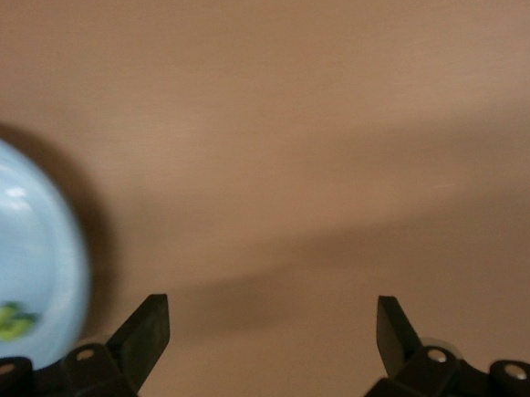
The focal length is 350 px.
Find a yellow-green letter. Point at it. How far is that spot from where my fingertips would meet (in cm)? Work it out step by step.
Where the fingertips would meet: pixel (272, 315), depth ≈ 16.4 cm
Yellow-green letter: pixel (14, 322), depth ≈ 25.0 cm
Forward = object depth - fingertip depth = 25.0 - 16.4 = 8.6 cm
Right of the fingertips ≈ -18.9 cm
Down from the fingertips ≈ 3.8 cm
Total distance = √(forward² + right² + down²) = √(8.6² + (-18.9)² + 3.8²) = 21.1 cm
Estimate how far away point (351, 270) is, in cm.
25.2
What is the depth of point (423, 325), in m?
0.26
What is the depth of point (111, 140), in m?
0.24
